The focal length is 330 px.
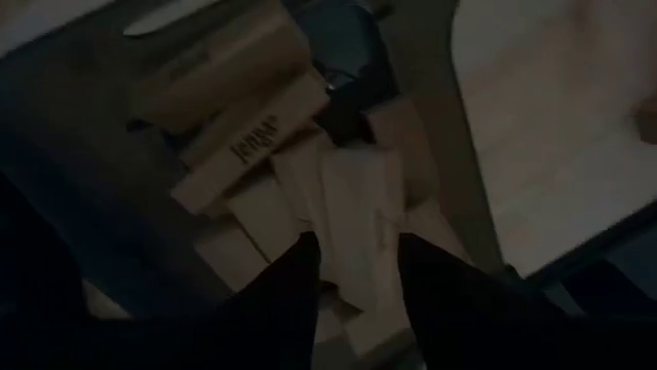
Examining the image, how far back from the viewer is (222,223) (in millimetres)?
163

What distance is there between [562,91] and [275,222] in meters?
0.178

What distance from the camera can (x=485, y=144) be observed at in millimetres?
197

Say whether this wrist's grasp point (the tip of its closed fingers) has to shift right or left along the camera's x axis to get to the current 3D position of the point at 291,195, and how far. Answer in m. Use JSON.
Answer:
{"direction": "left", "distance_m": 0.028}

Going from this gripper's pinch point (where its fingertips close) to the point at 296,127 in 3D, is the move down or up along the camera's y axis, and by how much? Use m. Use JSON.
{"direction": "up", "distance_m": 0.043}

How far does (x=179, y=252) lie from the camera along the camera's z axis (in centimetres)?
18.8

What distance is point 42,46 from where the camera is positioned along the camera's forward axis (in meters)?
0.152

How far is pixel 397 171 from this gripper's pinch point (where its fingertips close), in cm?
4.7

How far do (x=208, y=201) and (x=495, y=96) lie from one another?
6.40 inches

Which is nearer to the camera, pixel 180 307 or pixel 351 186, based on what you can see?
pixel 351 186

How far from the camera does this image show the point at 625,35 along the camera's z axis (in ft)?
0.598

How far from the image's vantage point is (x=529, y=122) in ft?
0.640

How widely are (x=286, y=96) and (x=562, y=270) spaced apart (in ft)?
0.776

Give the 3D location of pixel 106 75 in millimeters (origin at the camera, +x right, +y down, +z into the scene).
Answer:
(-108, -54, 159)

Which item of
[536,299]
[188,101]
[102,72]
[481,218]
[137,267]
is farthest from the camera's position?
[536,299]

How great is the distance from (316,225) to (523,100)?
141 mm

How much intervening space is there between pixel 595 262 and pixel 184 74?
0.289 m

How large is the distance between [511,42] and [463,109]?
0.137 ft

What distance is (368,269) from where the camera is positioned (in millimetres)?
158

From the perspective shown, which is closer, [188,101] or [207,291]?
[188,101]

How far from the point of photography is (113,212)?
0.598 ft

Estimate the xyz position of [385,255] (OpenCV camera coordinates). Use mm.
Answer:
(25, 31, 155)

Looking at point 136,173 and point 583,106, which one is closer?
point 136,173

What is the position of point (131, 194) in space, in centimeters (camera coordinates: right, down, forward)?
(-10.8, 0.4, 17.9)

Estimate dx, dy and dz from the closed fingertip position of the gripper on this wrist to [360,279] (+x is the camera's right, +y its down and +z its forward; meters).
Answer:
(0.005, 0.026, 0.054)

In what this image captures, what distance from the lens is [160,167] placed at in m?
0.173

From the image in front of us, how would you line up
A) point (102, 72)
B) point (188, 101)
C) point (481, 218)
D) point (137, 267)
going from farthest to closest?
point (481, 218) → point (137, 267) → point (102, 72) → point (188, 101)
